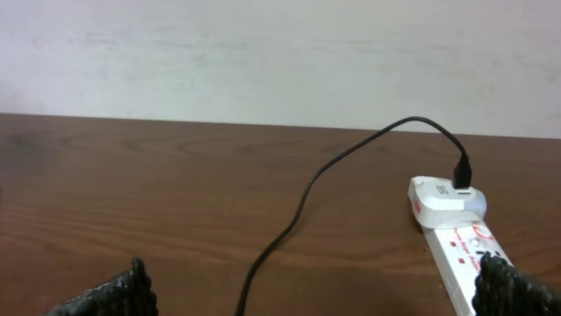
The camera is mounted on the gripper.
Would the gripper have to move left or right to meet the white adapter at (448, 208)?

right

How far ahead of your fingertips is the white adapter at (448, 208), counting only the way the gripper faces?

20.8 centimeters

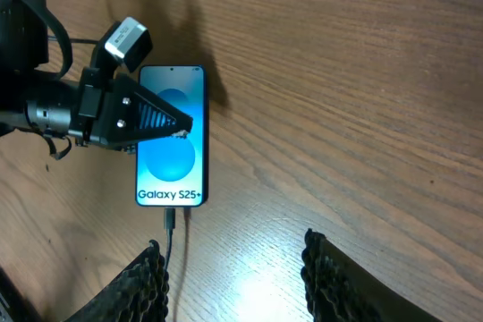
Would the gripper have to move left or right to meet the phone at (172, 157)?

left

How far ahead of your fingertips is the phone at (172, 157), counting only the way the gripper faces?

21.0 centimeters

